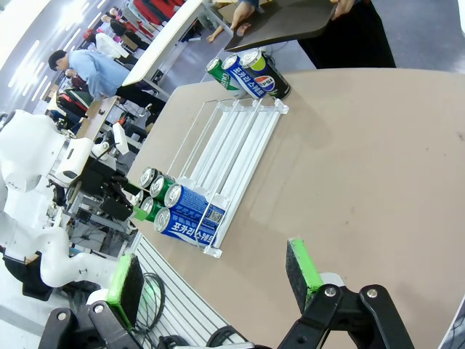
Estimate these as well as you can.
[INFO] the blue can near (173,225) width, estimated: 49 mm
